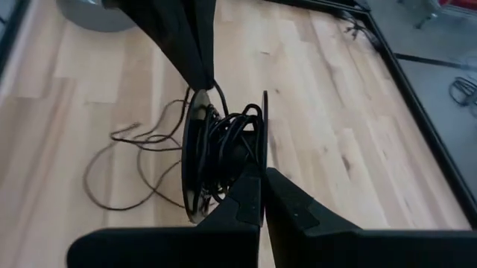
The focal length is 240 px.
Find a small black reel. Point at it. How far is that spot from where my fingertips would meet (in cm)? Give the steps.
Where the fingertips would meet: at (263, 176), depth ≈ 10.9 cm
Small black reel: at (224, 141), depth ≈ 11.8 cm
Ahead = object depth - fingertip depth = 11.8 - 10.9 = 0.9 cm
Right of the fingertips ≈ -1.8 cm
Down from the fingertips ≈ -1.6 cm
Straight-line distance = √(ahead² + right² + down²) = √(0.9² + (-1.8)² + (-1.6)²) = 2.6 cm
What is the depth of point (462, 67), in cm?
238.8
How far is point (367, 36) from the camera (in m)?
0.60
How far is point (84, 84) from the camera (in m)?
0.34
